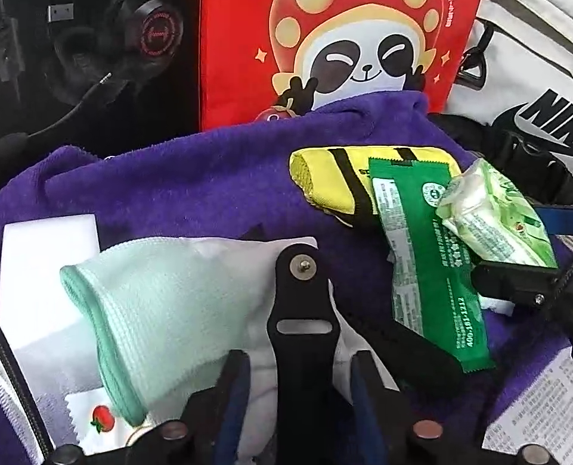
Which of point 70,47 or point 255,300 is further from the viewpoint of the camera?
point 70,47

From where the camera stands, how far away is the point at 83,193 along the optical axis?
18.4cm

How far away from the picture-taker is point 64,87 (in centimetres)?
17.0

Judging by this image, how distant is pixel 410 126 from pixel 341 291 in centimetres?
15.8

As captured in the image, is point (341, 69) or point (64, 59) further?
point (341, 69)

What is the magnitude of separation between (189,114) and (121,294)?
15.2 centimetres

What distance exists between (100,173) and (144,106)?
2.00 inches

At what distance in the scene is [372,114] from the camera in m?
0.255

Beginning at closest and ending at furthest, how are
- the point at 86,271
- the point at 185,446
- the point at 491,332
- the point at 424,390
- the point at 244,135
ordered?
1. the point at 185,446
2. the point at 86,271
3. the point at 424,390
4. the point at 491,332
5. the point at 244,135

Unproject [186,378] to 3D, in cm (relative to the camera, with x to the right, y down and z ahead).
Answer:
(-3.2, 4.5, 10.5)

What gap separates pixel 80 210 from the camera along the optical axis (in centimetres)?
18.5

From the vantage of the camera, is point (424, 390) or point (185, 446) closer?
point (185, 446)

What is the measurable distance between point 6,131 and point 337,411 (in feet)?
0.750

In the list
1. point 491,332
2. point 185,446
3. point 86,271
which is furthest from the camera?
point 491,332

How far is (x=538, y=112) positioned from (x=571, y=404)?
0.260 m

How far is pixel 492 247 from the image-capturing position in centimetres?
16.6

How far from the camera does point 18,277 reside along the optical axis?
4.92 inches

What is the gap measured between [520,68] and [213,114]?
0.900 feet

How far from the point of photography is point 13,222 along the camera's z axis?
157 mm

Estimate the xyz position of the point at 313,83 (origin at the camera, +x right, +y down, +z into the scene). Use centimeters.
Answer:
(1.8, -10.3, 23.8)

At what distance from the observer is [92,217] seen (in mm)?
167

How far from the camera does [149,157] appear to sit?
20.1 centimetres

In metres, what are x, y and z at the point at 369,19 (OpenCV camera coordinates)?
(0.056, -0.149, 0.218)
